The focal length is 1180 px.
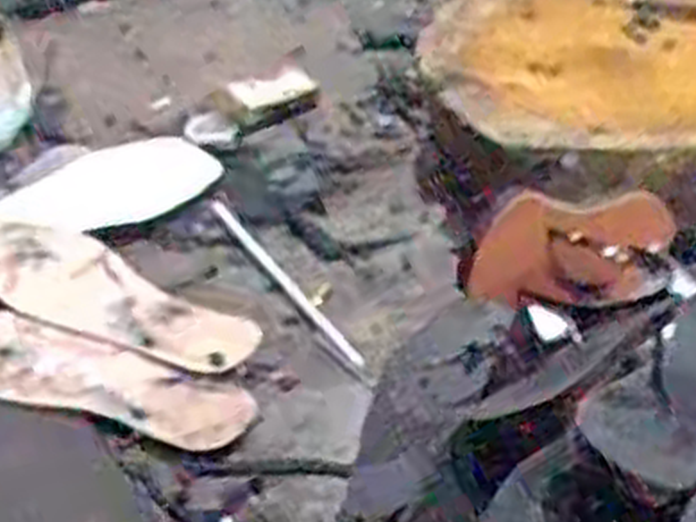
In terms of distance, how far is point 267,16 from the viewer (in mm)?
1593

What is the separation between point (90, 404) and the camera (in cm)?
82.4

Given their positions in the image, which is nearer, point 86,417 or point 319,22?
point 86,417

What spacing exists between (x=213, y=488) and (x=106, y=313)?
19.3 cm

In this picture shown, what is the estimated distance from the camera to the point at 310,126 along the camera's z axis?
3.609 ft

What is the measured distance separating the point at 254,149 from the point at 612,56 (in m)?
0.33

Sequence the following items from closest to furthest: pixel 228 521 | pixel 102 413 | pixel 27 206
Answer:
pixel 228 521, pixel 102 413, pixel 27 206

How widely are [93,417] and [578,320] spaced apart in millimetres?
336

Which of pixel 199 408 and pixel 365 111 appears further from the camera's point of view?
pixel 365 111

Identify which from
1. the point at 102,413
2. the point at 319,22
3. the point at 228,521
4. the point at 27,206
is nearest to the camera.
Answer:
the point at 228,521

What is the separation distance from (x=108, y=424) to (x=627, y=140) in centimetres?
42.2

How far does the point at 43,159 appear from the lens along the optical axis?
3.625 ft

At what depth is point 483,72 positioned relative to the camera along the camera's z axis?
1054 mm

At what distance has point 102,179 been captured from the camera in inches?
40.94

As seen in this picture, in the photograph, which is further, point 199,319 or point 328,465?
point 199,319

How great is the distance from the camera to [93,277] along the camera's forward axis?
0.93 metres

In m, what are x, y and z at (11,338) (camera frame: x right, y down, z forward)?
(-0.245, 0.057, 0.870)

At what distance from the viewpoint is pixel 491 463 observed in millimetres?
637

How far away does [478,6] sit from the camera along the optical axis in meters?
1.09

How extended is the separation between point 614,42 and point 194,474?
0.56 m

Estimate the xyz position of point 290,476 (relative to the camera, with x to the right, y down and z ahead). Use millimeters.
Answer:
(-38, 143, 778)

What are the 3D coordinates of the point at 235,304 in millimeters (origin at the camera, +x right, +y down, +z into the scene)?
(-89, 35, 932)

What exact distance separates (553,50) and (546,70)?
0.02 meters
